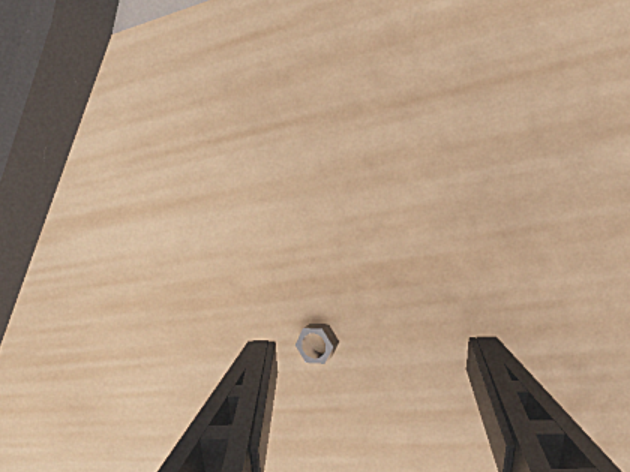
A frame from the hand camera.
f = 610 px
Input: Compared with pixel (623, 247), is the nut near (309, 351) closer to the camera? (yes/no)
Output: No.
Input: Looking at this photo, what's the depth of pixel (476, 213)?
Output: 14.6 cm.
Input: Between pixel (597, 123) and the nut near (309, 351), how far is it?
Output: 9.0 cm.
